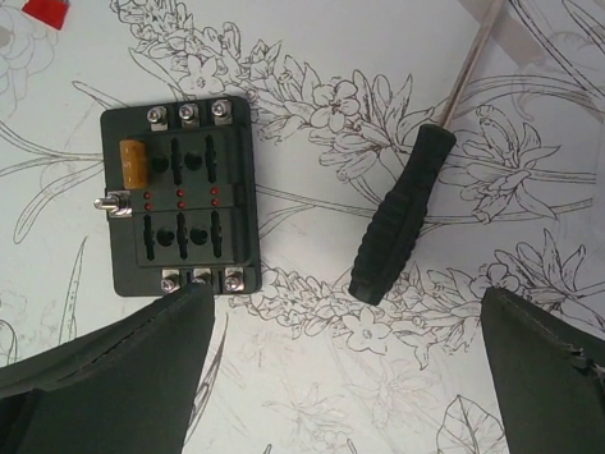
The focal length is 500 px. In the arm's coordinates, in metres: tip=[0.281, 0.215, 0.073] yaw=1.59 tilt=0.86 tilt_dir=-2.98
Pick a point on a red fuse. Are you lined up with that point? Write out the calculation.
Red fuse: at (47, 7)
Going straight down, the gripper lands at: (361, 278)
Offset right in the picture ≈ -0.148 m
Offset up in the picture ≈ 0.123 m
Picture right, in the arm's axes = (cos(yaw), sin(yaw)) = (cos(1.59), sin(1.59)) = (-0.019, 1.000)
Picture up, in the arm's axes = (-sin(yaw), cos(yaw)) = (-1.000, -0.019)
Move = offset right × picture right + offset up × picture up = -0.148 × (-0.019, 1.000) + 0.123 × (-1.000, -0.019) = (-0.120, -0.150) m
Goal = tip + move = (0.281, 0.215) + (-0.120, -0.150) = (0.161, 0.065) m
Length of the move = √((-0.120)² + (-0.150)²) = 0.192 m
Lined up (within 0.02 m)? 0.192 ≥ 0.02, so no
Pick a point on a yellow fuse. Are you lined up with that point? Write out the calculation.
Yellow fuse: at (133, 150)
Going straight down, the gripper lands at: (361, 278)
Offset right in the picture ≈ -0.088 m
Offset up in the picture ≈ 0.051 m
Picture right, in the arm's axes = (cos(yaw), sin(yaw)) = (cos(1.59), sin(1.59)) = (-0.019, 1.000)
Picture up, in the arm's axes = (-sin(yaw), cos(yaw)) = (-1.000, -0.019)
Move = offset right × picture right + offset up × picture up = -0.088 × (-0.019, 1.000) + 0.051 × (-1.000, -0.019) = (-0.049, -0.089) m
Goal = tip + move = (0.281, 0.215) + (-0.049, -0.089) = (0.232, 0.126) m
Length of the move = √((-0.049)² + (-0.089)²) = 0.102 m
Lined up (within 0.02 m)? 0.102 ≥ 0.02, so no
